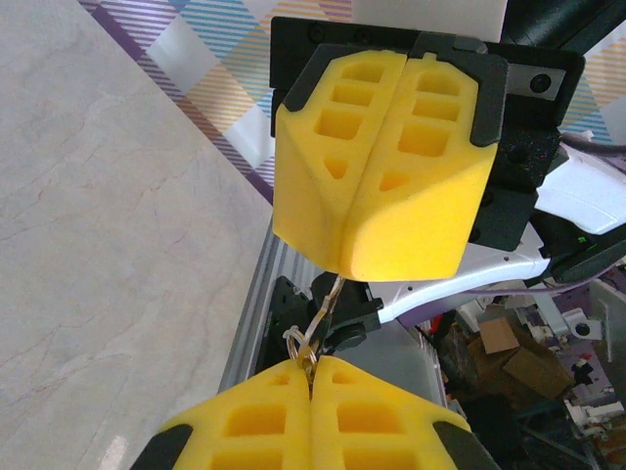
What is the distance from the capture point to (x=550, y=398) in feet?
9.754

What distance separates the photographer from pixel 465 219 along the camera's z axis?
8.3 centimetres

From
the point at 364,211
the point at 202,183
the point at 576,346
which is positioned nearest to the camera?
the point at 364,211

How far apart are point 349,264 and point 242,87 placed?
0.642 meters

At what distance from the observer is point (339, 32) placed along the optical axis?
0.406 ft

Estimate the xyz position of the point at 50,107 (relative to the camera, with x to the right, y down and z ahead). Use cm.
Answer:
(-27.1, -13.6, 40.0)

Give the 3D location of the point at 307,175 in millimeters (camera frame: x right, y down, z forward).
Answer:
(0, -12, 79)

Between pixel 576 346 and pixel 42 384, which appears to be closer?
pixel 42 384

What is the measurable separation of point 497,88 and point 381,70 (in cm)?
2.9

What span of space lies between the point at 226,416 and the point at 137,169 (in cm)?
45.0

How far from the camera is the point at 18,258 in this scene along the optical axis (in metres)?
0.302

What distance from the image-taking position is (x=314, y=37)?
129 mm

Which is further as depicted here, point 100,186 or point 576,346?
point 576,346

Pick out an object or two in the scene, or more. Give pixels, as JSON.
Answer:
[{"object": "small metal ring", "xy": [296, 340]}]

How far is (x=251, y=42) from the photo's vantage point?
0.608 meters

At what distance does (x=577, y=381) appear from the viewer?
10.538 ft

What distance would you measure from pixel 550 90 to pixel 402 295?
1.046ft

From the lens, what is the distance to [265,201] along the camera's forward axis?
26.63 inches
